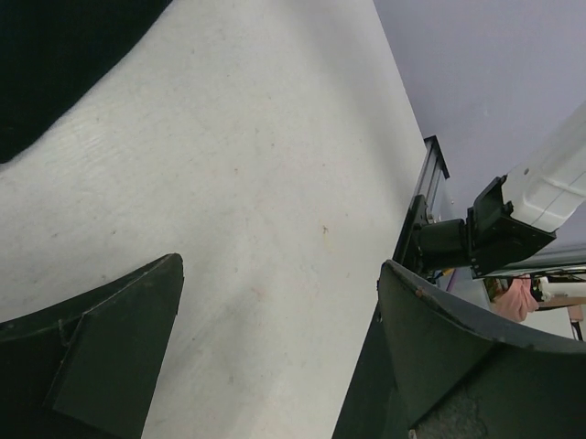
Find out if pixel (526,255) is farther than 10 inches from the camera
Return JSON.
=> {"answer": true}
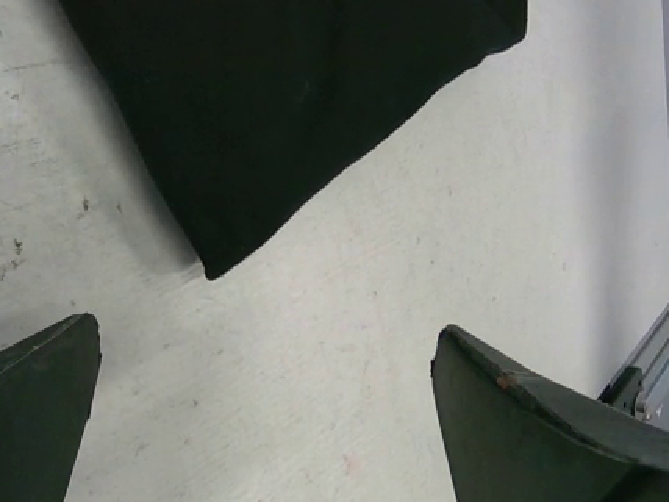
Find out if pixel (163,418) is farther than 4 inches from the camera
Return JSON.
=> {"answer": true}
